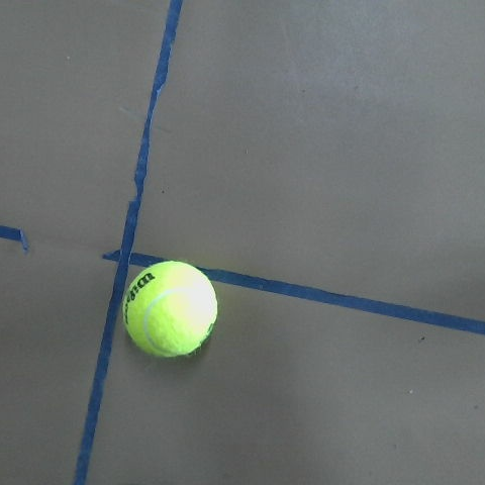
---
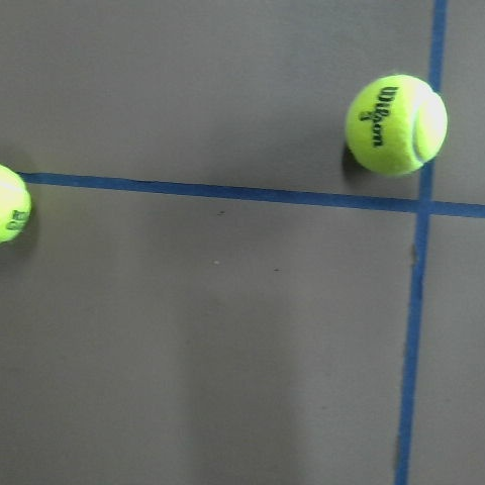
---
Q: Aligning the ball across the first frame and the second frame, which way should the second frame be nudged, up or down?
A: down
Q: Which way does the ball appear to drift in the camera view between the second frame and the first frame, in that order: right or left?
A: left
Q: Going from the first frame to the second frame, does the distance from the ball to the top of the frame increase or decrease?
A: decrease
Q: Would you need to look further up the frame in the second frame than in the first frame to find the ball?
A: yes
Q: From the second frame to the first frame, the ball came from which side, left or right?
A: right
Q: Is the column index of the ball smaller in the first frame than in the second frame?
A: yes
